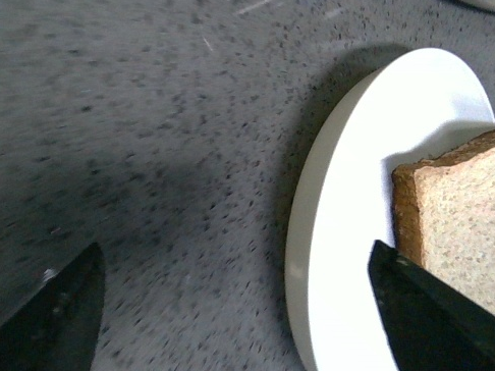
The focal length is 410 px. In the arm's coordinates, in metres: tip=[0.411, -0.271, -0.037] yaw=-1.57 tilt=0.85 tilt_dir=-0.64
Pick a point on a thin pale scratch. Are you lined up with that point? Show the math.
Thin pale scratch: at (266, 1)
Going straight down, the gripper lands at: (160, 248)
Gap right in the picture ~ 0.035 m
Gap up in the picture ~ 0.092 m
Picture right, in the arm's axes = (cos(yaw), sin(yaw)) = (cos(-1.57), sin(-1.57)) = (0.001, -1.000)
Picture up, in the arm's axes = (-sin(yaw), cos(yaw)) = (1.000, 0.001)
Move = gap right * picture right + gap up * picture up = 0.035 * (0.001, -1.000) + 0.092 * (1.000, 0.001) = (0.092, -0.035) m
Goal = tip + move = (0.411, -0.271) + (0.092, -0.035) = (0.503, -0.306) m
Distance to move = sqrt(0.092**2 + (-0.035)**2) = 0.098 m
Lined up (within 0.02 m)? 0.098 >= 0.02, so no
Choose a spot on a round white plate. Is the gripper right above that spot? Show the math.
Round white plate: at (424, 104)
Going straight down, the gripper lands at: (160, 248)
Gap right in the picture ~ 0.153 m
Gap up in the picture ~ 0.075 m
Picture right, in the arm's axes = (cos(yaw), sin(yaw)) = (cos(-1.57), sin(-1.57)) = (0.001, -1.000)
Picture up, in the arm's axes = (-sin(yaw), cos(yaw)) = (1.000, 0.001)
Move = gap right * picture right + gap up * picture up = 0.153 * (0.001, -1.000) + 0.075 * (1.000, 0.001) = (0.075, -0.153) m
Goal = tip + move = (0.411, -0.271) + (0.075, -0.153) = (0.486, -0.424) m
Distance to move = sqrt(0.075**2 + (-0.153)**2) = 0.170 m
Lined up (within 0.02 m)? 0.170 >= 0.02, so no
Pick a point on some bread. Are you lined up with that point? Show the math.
Bread: at (455, 200)
Going straight down, the gripper lands at: (160, 248)
Gap right in the picture ~ 0.153 m
Gap up in the picture ~ 0.023 m
Picture right, in the arm's axes = (cos(yaw), sin(yaw)) = (cos(-1.57), sin(-1.57)) = (0.001, -1.000)
Picture up, in the arm's axes = (-sin(yaw), cos(yaw)) = (1.000, 0.001)
Move = gap right * picture right + gap up * picture up = 0.153 * (0.001, -1.000) + 0.023 * (1.000, 0.001) = (0.023, -0.153) m
Goal = tip + move = (0.411, -0.271) + (0.023, -0.153) = (0.434, -0.424) m
Distance to move = sqrt(0.023**2 + (-0.153)**2) = 0.155 m
Lined up (within 0.02 m)? 0.155 >= 0.02, so no
